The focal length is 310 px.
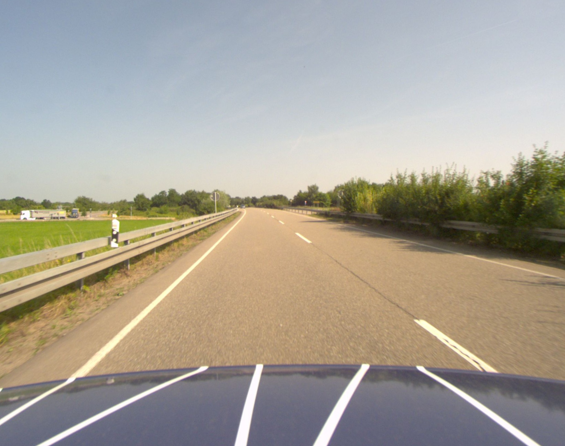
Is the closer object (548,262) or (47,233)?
(548,262)

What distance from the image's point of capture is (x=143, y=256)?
756cm

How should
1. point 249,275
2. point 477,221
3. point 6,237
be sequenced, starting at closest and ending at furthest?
point 249,275 < point 477,221 < point 6,237

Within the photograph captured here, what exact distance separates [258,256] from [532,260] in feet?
24.5

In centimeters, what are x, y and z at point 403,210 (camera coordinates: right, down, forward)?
(554, -61, 1490)

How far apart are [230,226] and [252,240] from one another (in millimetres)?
8280

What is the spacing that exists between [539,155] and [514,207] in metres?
1.48

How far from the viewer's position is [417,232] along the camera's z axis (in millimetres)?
15047

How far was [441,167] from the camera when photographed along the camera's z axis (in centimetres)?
1398

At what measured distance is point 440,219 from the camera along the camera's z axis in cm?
1251

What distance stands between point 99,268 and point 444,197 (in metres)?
12.0

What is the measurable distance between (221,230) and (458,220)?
13.0 metres

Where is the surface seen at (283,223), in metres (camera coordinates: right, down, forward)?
(-0.05, 0.02, 24.02)

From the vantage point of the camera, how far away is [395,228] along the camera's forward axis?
58.1ft

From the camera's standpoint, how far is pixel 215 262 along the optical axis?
9.03 m

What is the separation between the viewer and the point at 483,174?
11.1m

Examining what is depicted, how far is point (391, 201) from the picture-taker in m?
16.1

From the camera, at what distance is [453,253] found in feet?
32.5

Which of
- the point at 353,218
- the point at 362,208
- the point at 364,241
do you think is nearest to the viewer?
the point at 364,241

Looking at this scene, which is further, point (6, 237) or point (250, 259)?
point (6, 237)

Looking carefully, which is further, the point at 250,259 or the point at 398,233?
the point at 398,233

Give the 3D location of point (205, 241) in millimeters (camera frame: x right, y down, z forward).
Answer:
(-3558, 835, 14140)

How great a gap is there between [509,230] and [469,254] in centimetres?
118
